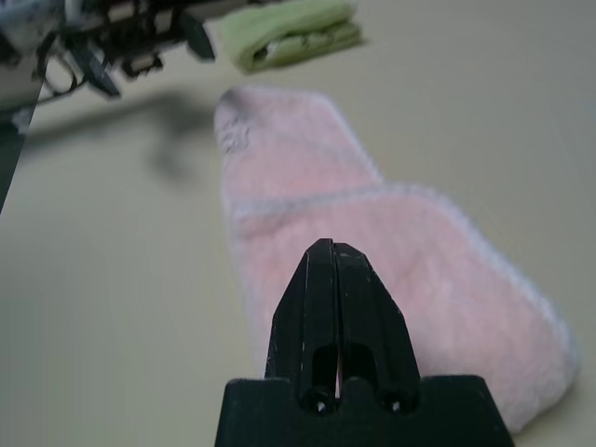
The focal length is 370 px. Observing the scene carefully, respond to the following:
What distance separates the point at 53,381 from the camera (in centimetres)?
19.5

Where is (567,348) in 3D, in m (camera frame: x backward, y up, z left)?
(-0.155, -0.053, -0.116)

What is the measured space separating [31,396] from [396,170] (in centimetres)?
27.6

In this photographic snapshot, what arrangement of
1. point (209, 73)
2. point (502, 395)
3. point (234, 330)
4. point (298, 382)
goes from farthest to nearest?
point (209, 73) → point (234, 330) → point (502, 395) → point (298, 382)

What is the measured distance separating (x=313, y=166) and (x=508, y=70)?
0.923ft

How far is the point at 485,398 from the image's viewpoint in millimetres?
62

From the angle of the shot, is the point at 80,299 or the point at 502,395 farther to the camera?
the point at 80,299

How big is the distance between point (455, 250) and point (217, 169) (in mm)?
209

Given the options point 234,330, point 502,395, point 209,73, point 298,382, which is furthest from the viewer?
point 209,73

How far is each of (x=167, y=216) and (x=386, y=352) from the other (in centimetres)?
24.3

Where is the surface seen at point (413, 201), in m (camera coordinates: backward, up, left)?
(-0.223, 0.014, -0.072)

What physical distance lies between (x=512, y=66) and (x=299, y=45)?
251 mm

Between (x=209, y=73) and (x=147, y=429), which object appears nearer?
(x=147, y=429)

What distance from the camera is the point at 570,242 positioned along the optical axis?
22.6 cm

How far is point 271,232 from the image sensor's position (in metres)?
0.218

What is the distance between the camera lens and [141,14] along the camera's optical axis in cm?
30.0

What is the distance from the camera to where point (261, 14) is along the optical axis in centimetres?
51.1

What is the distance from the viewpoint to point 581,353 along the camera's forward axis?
0.178 meters

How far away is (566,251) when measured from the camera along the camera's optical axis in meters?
0.221

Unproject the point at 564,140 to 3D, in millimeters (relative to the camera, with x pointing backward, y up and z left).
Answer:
(-301, 70, -223)

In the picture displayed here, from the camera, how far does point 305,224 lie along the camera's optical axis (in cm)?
21.9

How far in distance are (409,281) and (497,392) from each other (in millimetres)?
61

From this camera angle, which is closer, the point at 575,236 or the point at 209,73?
the point at 575,236
